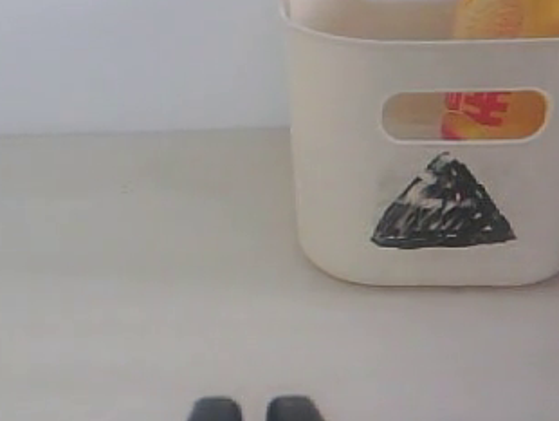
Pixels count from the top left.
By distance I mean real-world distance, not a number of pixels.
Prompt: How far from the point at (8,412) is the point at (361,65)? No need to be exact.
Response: 229 mm

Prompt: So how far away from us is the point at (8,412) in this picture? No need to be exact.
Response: 405 mm

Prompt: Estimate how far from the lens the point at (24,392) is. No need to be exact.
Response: 417 mm

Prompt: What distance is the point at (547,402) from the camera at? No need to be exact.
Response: 408 mm

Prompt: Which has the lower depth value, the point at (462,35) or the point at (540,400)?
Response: The point at (540,400)

